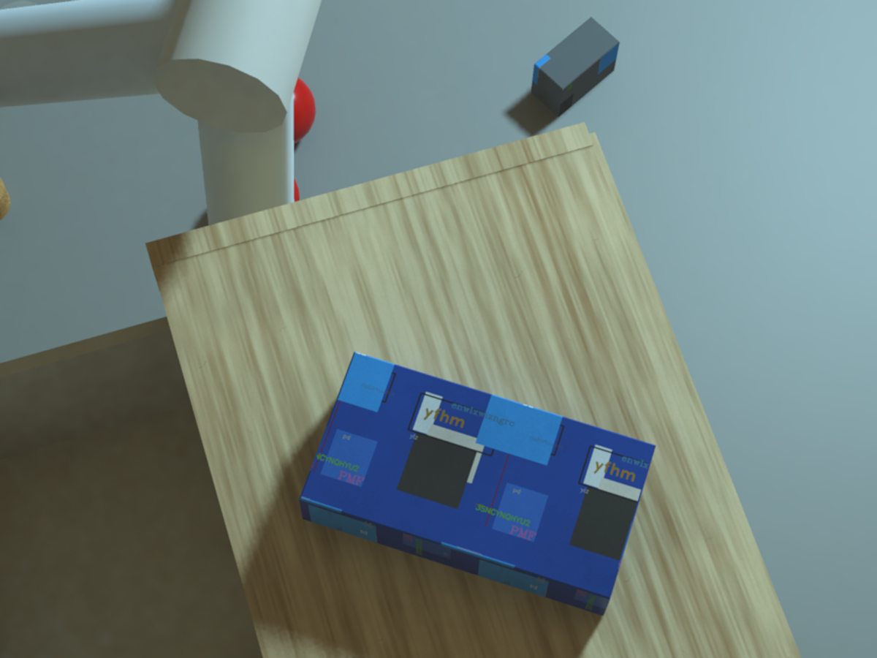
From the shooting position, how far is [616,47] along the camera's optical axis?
1.717 metres

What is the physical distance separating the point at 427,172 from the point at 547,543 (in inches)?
8.69

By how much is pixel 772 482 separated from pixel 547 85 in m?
0.418

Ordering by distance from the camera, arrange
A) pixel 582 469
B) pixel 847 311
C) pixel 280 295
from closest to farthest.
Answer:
pixel 582 469 → pixel 280 295 → pixel 847 311

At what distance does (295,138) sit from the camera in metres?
1.694

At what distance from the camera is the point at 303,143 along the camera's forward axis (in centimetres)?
172.8

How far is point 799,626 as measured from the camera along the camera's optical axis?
1.559 m

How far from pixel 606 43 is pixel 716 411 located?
357mm

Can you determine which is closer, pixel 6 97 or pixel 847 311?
pixel 6 97

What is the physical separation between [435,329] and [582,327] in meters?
0.075

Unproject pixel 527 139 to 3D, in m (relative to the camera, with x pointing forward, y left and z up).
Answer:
(0.985, -0.047, 0.101)

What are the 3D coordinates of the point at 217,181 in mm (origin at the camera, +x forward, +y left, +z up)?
(1043, 125, 83)

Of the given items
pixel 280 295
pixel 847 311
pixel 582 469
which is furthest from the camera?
pixel 847 311

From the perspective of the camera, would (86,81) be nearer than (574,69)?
Yes

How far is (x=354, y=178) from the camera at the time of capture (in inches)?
67.50

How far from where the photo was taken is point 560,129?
3.239 ft

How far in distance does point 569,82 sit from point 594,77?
48 millimetres

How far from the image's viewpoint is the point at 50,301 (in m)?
1.663

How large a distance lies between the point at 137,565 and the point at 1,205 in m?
0.704

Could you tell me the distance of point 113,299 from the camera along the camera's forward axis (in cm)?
166.5

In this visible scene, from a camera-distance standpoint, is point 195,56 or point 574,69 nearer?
point 195,56

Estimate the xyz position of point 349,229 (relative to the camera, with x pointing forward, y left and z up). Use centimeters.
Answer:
(96.4, 4.6, 5.2)

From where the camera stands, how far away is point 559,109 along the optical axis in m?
1.726
